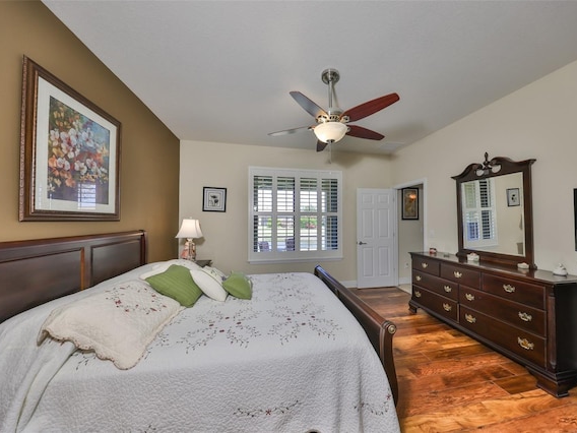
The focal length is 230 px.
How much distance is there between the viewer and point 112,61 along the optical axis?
81.8 inches

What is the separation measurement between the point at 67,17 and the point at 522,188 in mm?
4164

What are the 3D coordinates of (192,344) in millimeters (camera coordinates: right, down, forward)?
(-513, 688, 1282)

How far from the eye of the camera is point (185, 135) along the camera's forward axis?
387 centimetres

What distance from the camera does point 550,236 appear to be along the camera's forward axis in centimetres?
215

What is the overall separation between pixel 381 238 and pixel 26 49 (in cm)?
488

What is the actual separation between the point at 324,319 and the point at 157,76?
8.57 ft

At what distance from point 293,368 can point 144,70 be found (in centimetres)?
269

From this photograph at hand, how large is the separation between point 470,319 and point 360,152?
326cm

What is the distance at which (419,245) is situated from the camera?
4.86 meters

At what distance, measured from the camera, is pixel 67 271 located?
5.35 feet

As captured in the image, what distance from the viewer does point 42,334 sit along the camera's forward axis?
3.83ft

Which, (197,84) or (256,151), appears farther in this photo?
(256,151)

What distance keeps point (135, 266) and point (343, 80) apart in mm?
2827

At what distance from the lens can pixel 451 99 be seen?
2.61 m

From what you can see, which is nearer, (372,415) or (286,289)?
(372,415)

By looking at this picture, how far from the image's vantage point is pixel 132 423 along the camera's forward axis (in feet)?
3.60

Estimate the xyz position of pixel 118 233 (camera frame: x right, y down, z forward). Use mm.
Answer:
(-1567, 156, 2236)

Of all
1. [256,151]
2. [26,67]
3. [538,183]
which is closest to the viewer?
[26,67]

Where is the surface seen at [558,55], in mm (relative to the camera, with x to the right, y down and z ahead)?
(2300, -1370, 1882)

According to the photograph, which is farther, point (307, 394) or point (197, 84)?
point (197, 84)

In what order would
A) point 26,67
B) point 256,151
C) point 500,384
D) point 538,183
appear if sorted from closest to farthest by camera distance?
point 26,67, point 500,384, point 538,183, point 256,151

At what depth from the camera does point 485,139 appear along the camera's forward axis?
2.78 meters
